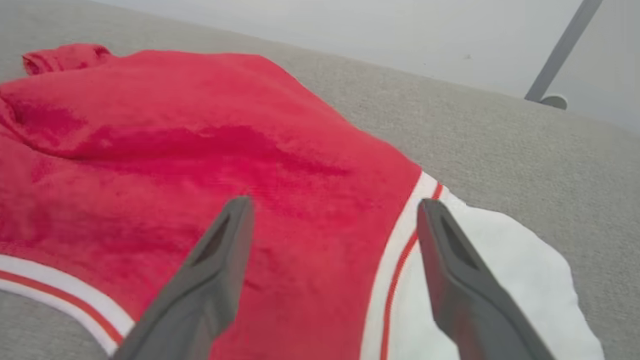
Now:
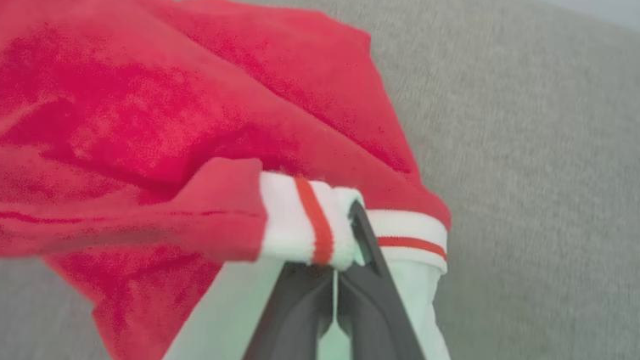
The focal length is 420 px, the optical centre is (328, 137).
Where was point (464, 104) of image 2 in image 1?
[362, 122]
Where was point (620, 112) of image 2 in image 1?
[476, 126]
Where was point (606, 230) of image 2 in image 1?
[479, 193]
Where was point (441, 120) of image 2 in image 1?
hidden
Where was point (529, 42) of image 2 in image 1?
[405, 89]
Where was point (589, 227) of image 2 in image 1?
[466, 192]
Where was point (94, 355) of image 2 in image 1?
[60, 305]
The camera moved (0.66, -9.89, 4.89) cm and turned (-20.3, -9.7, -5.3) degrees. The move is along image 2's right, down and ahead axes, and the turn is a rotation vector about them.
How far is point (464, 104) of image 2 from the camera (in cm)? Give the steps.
Same point in image 1: (362, 122)
Lens distortion: small
With the camera's turn undone = (362, 122) rotated by (20.3, 9.7, 5.3) degrees = (451, -31)
Shift in y = -31 − 104 = -135 px
Pixels from centre = -31 − 137 = -168 px
Depth = (focal length × move down − pixels from centre × move ahead) ÷ shift = (420 × (-9.89) − (-168) × 4.89) ÷ (-135) = (-4153.8 − (-821.52)) ÷ (-135) = -3332.28 ÷ (-135) = 24.7 cm
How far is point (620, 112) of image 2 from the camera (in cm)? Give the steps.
Same point in image 1: (476, 126)
Lens distortion: small
With the camera's turn undone = (476, 126) rotated by (20.3, 9.7, 5.3) degrees = (585, -19)
Shift in y = -19 − 112 = -131 px
Pixels from centre = -19 − 137 = -156 px
Depth = (focal length × move down − pixels from centre × move ahead) ÷ shift = (420 × (-9.89) − (-156) × 4.89) ÷ (-131) = (-4153.8 − (-762.84)) ÷ (-131) = -3390.96 ÷ (-131) = 25.9 cm
